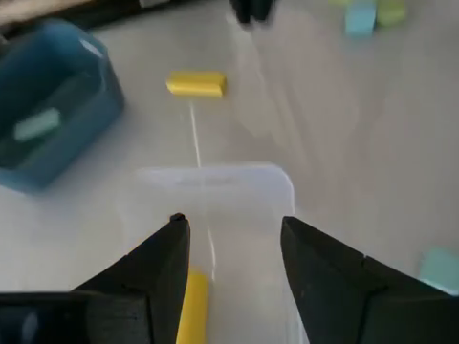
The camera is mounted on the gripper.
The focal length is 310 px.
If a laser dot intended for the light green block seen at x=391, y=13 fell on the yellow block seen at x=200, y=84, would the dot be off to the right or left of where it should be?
Left
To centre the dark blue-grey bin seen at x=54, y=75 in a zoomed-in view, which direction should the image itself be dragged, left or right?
Right
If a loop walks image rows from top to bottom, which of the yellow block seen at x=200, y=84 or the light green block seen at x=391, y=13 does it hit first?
The light green block
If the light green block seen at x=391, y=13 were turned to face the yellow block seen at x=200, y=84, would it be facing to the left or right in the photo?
Left
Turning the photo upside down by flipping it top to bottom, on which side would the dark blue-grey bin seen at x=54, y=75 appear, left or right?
Left
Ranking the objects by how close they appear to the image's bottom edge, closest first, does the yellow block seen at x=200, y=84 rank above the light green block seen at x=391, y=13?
Yes
